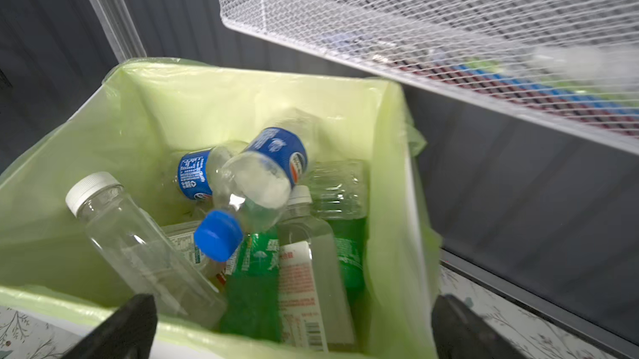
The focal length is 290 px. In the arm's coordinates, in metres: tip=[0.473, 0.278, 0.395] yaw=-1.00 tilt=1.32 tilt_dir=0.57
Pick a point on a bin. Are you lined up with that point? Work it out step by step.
Bin: at (14, 255)
Spot straight below the gripper: (293, 356)
Offset right in the picture ≈ -0.201 m
Offset up in the picture ≈ 0.070 m
Picture right, in the arm's axes = (cos(yaw), sin(yaw)) = (cos(-1.00), sin(-1.00)) = (0.540, -0.841)
Picture up, in the arm's axes = (-sin(yaw), cos(yaw)) = (0.841, 0.540)
Move = offset right × picture right + offset up × picture up = -0.201 × (0.540, -0.841) + 0.070 × (0.841, 0.540) = (-0.050, 0.207) m
Goal = tip + move = (0.473, 0.278) + (-0.050, 0.207) = (0.423, 0.485) m
Distance to move = √((-0.050)² + 0.207²) = 0.213 m
Lined up (within 0.02 m)? 0.213 ≥ 0.02, so no
